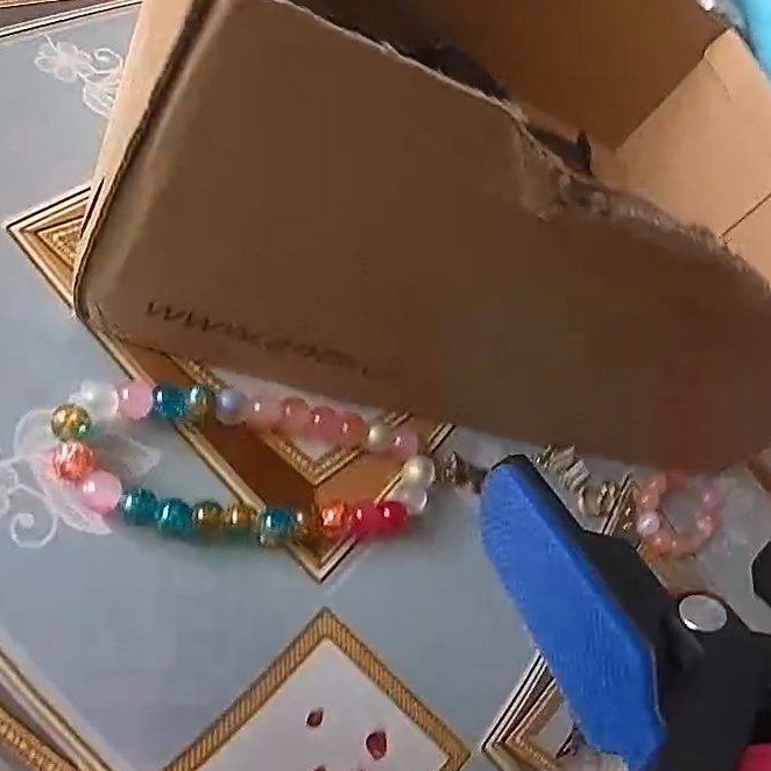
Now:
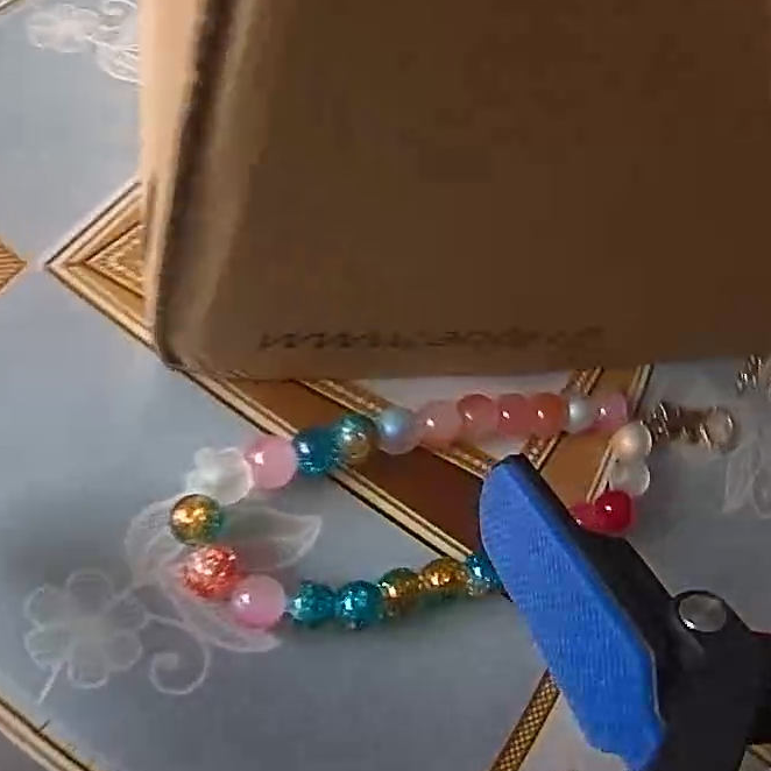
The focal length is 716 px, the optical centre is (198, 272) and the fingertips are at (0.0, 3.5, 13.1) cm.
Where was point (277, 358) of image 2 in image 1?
[156, 326]
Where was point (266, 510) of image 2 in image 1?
[123, 435]
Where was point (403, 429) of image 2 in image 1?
[235, 406]
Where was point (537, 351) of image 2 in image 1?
[353, 377]
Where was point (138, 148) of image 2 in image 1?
[95, 164]
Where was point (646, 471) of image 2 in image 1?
[425, 497]
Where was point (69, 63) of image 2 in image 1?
[60, 88]
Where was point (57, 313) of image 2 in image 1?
[6, 261]
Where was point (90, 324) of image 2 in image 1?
[28, 275]
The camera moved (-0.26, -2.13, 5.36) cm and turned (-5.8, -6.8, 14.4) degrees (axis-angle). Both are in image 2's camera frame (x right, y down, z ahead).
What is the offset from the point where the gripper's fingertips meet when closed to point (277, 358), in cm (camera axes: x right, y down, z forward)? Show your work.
Same point in image 1: (156, 326)
Lens distortion: small
Without the rotation = (156, 326) rotated by (5.8, 6.8, -14.4) degrees = (246, 252)
Disparity in y = 252 - 358 = -106 px
Pixels from centre = 252 - 272 = -20 px
Depth = (focal length * move down - pixels from centre * move ahead) / disparity = (716 * (-2.13) - (-20) * 5.36) / (-106) = (-1525.08 - (-107.2)) / (-106) = -1417.88 / (-106) = 13.4 cm
Right of the camera = (x - centre x) * depth / focal length = (277 - 198) * 13.4 / 716 = 1.5 cm
Down from the camera = (y - centre y) * depth / focal length = (358 - 272) * 13.4 / 716 = 1.6 cm
From the fingertips = (right, down, depth) - fingertips = (1.5, 1.6, 13.4) - (0.0, 3.5, 13.1) = (1.5, -1.9, 0.3) cm
Between the fingers? maybe
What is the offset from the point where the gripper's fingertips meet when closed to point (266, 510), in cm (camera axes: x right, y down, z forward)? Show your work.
Same point in image 1: (123, 435)
Lens distortion: small
Without the rotation = (123, 435) rotated by (5.8, 6.8, -14.4) degrees = (241, 363)
Disparity in y = 363 - 510 = -147 px
Pixels from centre = 363 - 272 = 91 px
Depth = (focal length * move down - pixels from centre * move ahead) / disparity = (716 * (-2.13) - 91 * 5.36) / (-147) = (-1525.08 - 487.76) / (-147) = -2012.84 / (-147) = 13.7 cm
Right of the camera: about 1.4 cm
Down from the camera: about 4.8 cm
From the fingertips = (right, down, depth) - fingertips = (1.4, 4.8, 13.7) - (0.0, 3.5, 13.1) = (1.4, 1.3, 0.6) cm
Between the fingers? maybe
